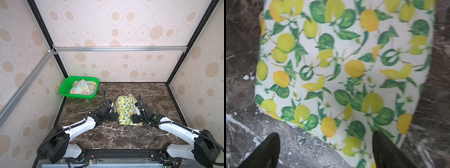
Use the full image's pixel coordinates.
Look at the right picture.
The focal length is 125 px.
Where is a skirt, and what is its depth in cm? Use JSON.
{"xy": [341, 53], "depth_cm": 15.1}
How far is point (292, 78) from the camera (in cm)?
16.5
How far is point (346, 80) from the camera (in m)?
0.156
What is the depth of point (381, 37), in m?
0.141
